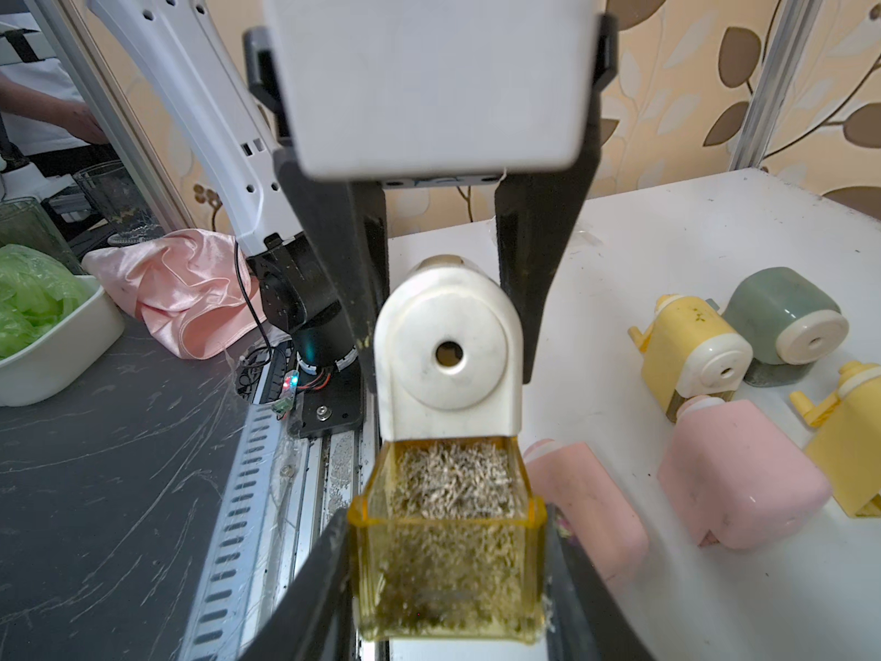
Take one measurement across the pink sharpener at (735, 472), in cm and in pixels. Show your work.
Real size ≈ 8.5 cm
Opposite edges: (684, 524), (779, 429)
Apparent size = sqrt((779 - 684)^2 + (524 - 429)^2) = 134 px
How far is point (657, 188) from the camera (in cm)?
64.2
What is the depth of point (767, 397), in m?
0.326
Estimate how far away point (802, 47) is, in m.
0.573
